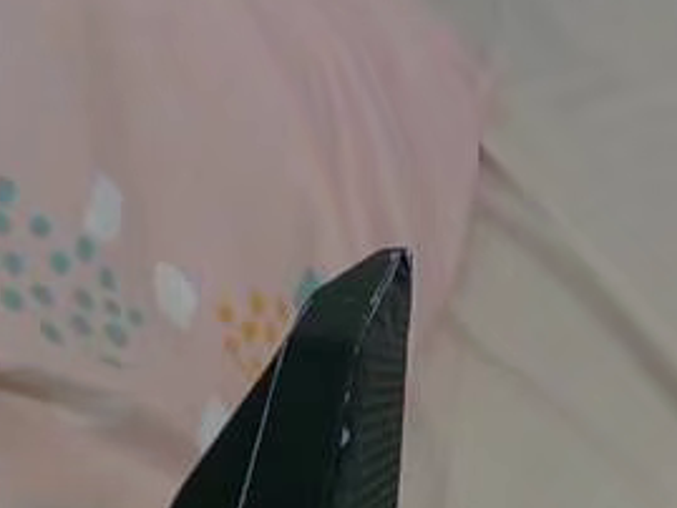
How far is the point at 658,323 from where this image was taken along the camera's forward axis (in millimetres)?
486

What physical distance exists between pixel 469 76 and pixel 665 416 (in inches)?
9.54

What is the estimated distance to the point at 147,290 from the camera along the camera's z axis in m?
0.347

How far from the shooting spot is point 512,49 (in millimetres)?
651

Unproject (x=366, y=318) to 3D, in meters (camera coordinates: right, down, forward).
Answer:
(0.003, 0.006, 0.096)

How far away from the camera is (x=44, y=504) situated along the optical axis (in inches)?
11.31

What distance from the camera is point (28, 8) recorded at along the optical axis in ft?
1.139

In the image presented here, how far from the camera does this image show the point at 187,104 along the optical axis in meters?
0.393

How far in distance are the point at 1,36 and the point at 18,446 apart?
0.418 feet

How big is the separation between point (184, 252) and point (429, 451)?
0.149 m

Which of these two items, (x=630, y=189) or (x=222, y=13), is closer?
(x=222, y=13)

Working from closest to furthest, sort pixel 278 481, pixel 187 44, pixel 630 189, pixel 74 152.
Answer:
pixel 278 481, pixel 74 152, pixel 187 44, pixel 630 189

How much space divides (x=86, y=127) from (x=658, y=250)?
0.304 meters

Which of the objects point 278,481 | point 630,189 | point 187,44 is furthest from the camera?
point 630,189

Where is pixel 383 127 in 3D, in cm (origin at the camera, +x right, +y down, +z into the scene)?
(2.2, -6.1, 49.2)

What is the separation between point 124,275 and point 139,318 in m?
0.015

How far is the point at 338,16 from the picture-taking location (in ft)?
1.612

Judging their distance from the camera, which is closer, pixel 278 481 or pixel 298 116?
pixel 278 481

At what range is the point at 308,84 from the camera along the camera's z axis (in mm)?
455

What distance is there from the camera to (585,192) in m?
0.552

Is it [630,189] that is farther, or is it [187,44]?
[630,189]

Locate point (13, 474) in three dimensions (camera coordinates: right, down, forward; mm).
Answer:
(-81, 55, 283)

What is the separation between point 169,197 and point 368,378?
28.8cm
